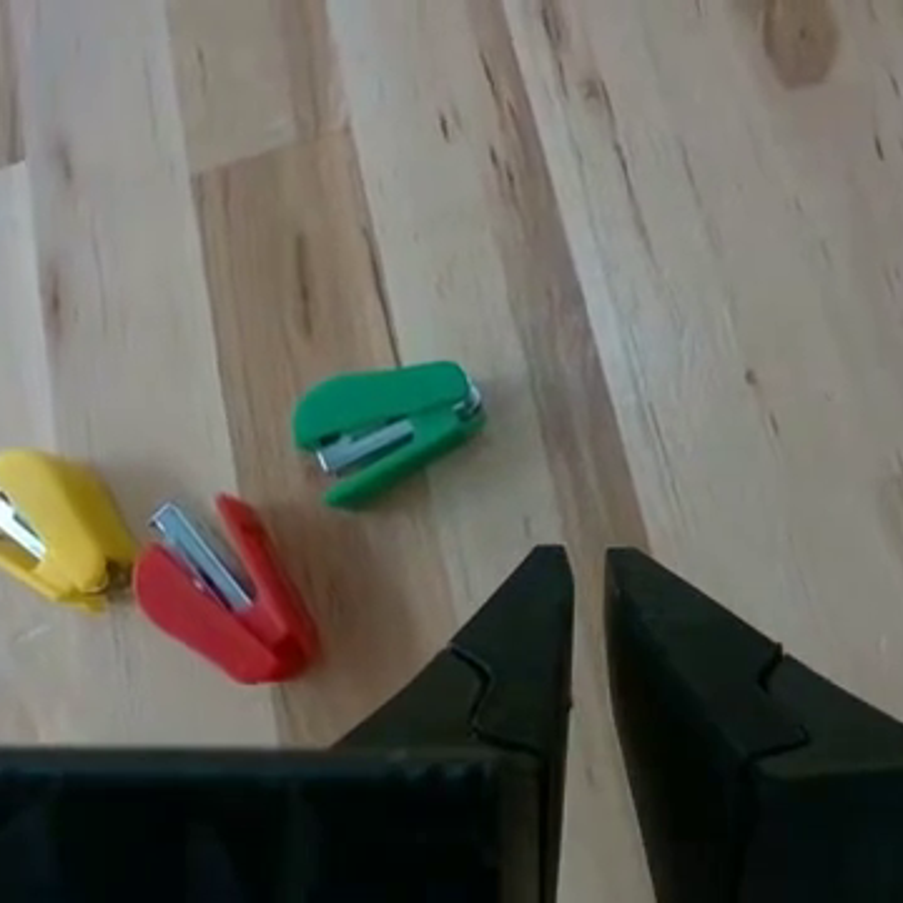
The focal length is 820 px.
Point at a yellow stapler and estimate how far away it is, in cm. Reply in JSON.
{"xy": [41, 525], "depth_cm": 17.5}
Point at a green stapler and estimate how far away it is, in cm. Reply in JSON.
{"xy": [382, 432], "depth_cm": 17.2}
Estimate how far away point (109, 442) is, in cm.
19.4
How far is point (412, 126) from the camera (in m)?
0.201
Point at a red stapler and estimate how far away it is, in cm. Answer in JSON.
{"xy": [227, 590], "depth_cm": 16.9}
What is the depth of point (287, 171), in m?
0.203
